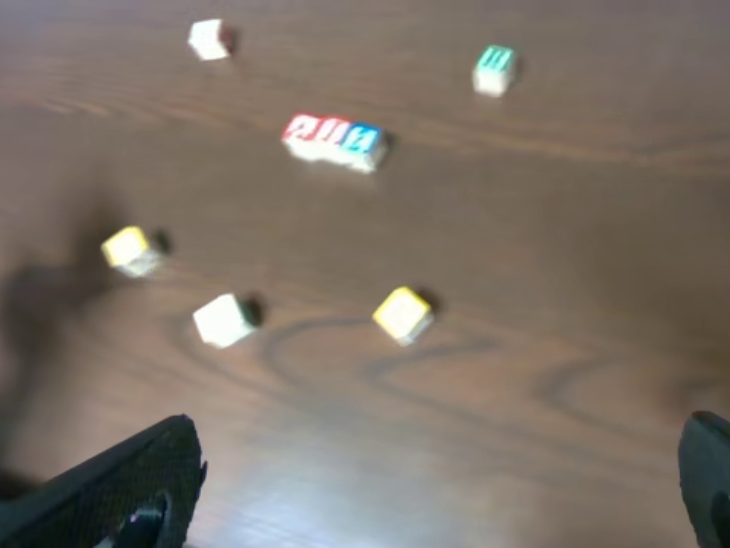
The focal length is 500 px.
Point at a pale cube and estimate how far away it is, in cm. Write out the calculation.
Position in the image: (134, 258)
Opposite edges: (115, 235), (147, 274)
Size in the image = √((147 − 115)² + (274 − 235)²) = 50 px
Actual size ≈ 4.5 cm
Distance from the camera = focal length × actual size ÷ size in the image = 500 × 4.5 ÷ 50 = 45.0 cm
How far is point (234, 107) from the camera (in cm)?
54.2
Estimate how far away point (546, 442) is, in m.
0.364
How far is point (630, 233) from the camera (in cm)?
41.8
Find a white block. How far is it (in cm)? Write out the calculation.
Position in the image: (212, 35)
Opposite edges: (189, 42), (229, 37)
Size in the image = √((229 − 189)² + (42 − 37)²) = 40 px
Actual size ≈ 4.4 cm
Distance from the camera = focal length × actual size ÷ size in the image = 500 × 4.4 ÷ 40 = 55.0 cm
